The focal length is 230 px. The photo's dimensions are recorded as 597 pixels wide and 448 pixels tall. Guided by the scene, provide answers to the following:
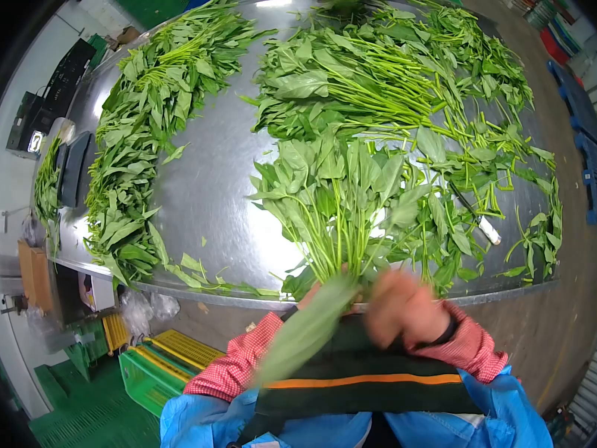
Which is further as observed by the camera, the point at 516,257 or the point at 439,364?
the point at 516,257

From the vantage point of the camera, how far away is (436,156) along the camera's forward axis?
0.42 m

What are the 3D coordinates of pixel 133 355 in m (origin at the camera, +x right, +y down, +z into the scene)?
(-0.967, 0.734, 0.894)

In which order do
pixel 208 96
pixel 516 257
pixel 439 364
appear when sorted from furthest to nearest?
pixel 208 96 > pixel 516 257 > pixel 439 364

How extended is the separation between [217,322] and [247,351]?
1.24 metres

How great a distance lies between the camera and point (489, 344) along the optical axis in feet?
0.67

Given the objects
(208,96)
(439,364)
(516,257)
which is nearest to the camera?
(439,364)

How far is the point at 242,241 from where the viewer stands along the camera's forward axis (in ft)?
1.64

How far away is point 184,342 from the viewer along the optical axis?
1.28m

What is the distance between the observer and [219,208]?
0.51 metres

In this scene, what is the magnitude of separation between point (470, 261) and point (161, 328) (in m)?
2.02

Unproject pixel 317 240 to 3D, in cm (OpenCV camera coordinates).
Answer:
(3.2, 2.9, 39.8)

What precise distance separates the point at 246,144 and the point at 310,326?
0.44 m

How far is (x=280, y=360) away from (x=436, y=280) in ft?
1.26

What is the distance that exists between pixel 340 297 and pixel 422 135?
42.8 centimetres

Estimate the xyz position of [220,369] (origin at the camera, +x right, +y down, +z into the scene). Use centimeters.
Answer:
(-12.2, 21.7, 27.9)

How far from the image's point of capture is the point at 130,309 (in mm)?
1474

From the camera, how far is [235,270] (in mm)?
503

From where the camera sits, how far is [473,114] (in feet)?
1.42

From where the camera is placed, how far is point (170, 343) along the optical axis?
1.18m

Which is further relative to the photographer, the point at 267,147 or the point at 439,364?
the point at 267,147

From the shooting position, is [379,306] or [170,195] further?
[170,195]

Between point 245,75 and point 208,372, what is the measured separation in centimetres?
68.4
